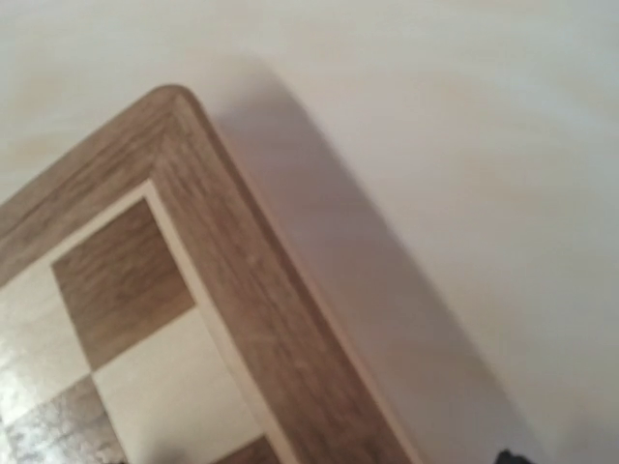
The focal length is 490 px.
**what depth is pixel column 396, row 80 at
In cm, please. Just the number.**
12.5

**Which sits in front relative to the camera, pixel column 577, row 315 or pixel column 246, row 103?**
pixel column 577, row 315

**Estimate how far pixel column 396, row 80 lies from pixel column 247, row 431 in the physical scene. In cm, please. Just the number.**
9.2

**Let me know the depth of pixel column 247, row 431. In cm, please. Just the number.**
9.7

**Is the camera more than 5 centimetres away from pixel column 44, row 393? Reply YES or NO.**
YES

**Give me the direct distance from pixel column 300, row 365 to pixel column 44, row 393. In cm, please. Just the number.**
6.4

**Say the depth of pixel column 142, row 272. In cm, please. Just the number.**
11.1

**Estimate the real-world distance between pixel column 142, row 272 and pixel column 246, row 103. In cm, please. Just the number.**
5.4

